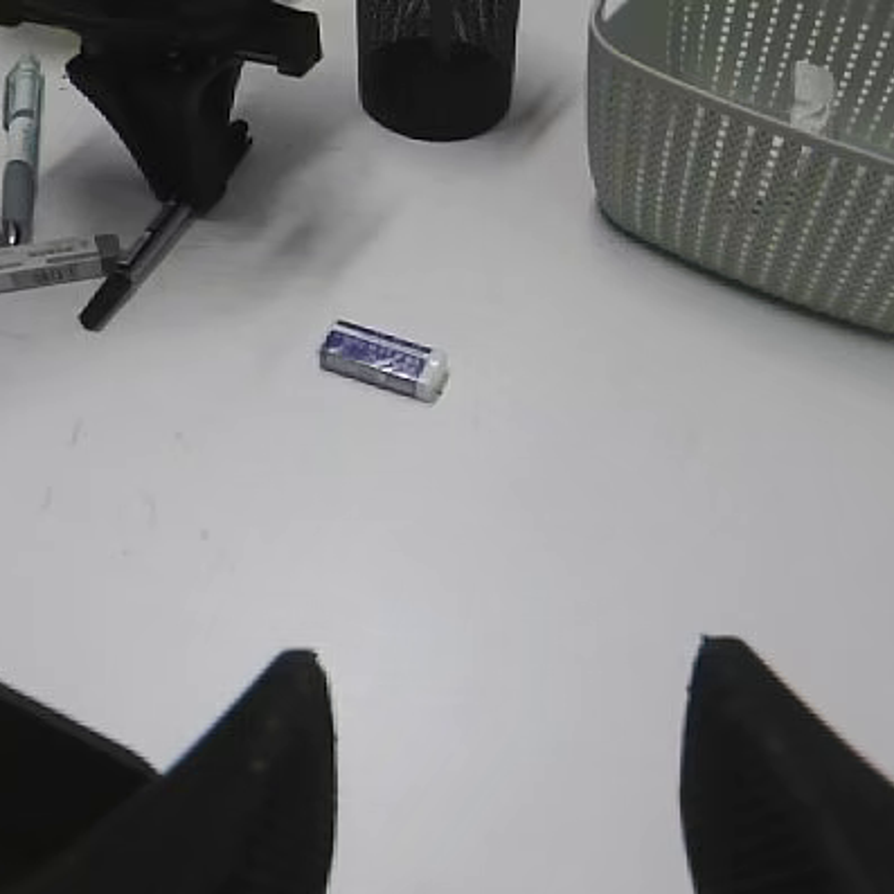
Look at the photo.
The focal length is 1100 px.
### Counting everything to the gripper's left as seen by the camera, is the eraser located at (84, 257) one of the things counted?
yes

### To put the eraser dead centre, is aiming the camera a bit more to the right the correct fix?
no

